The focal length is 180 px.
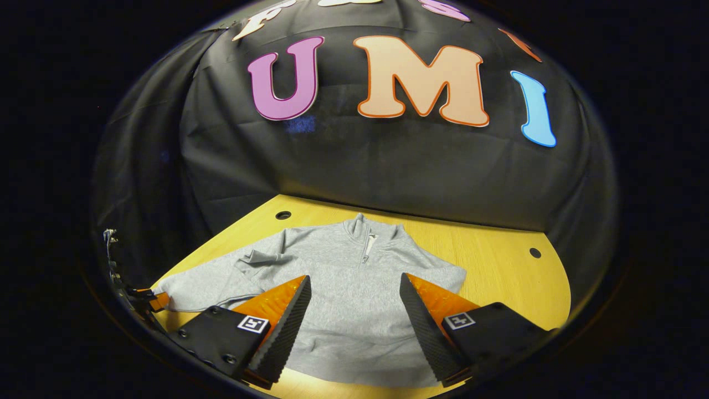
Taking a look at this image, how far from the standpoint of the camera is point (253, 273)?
30.7cm

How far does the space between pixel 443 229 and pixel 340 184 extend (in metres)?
0.361

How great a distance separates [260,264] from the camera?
32.9cm

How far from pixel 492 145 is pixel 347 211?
0.521 m

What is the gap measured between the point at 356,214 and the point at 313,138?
305 mm

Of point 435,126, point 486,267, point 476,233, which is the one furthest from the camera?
point 476,233

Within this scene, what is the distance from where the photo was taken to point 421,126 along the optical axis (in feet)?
1.349

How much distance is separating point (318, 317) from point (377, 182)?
0.434m

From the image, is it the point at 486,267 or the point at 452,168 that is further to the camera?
the point at 452,168

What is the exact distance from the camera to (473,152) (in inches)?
15.60

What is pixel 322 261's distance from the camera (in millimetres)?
389

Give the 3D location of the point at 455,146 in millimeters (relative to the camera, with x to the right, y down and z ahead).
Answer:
(277, -180, 408)

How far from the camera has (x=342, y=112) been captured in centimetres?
43.6

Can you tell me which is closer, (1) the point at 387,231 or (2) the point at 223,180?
(1) the point at 387,231

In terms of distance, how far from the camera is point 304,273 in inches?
13.35

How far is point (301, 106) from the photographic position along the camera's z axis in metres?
0.428

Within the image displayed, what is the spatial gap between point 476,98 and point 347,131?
0.399m

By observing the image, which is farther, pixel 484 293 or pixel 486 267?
pixel 486 267

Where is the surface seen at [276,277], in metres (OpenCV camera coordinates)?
(-0.165, 0.176, 0.321)

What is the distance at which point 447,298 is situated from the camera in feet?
0.303

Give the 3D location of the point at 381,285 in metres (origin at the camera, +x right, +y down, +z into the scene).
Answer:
(0.051, 0.171, 0.298)

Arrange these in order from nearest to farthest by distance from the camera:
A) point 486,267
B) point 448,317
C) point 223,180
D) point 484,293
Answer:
point 448,317, point 484,293, point 486,267, point 223,180

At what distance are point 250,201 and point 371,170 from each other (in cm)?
50.3
